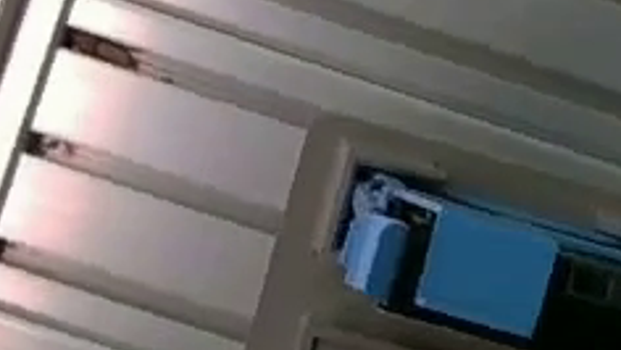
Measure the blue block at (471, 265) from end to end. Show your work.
Actual size ~ 2.6 cm
Edge pixels: (427, 253), (548, 288)
Size in pixels = sqrt((548 - 427)**2 + (288 - 253)**2) = 126 px
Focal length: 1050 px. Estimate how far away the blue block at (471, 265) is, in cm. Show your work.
Distance from the camera = focal length * actual size / size in pixels = 1050 * 2.6 / 126 = 21.7 cm
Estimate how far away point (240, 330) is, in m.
0.38
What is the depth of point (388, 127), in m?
0.38
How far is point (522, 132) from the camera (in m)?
0.38
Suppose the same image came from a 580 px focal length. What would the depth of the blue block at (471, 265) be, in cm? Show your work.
Distance from the camera = focal length * actual size / size in pixels = 580 * 2.6 / 126 = 12.0 cm
